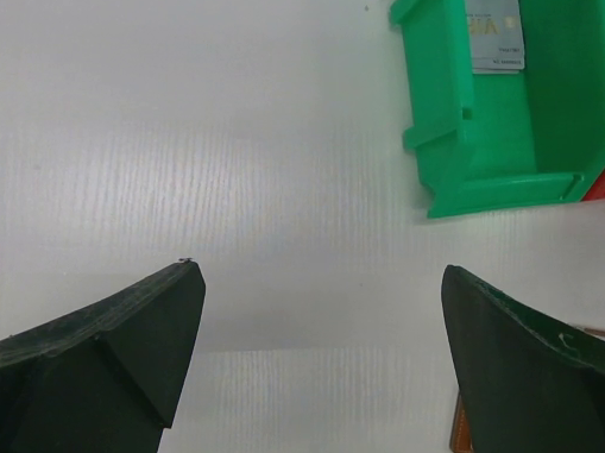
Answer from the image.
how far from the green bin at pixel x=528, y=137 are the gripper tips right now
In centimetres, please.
26.9 cm

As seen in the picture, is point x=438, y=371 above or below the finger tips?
below

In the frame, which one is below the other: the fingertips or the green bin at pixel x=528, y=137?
the fingertips

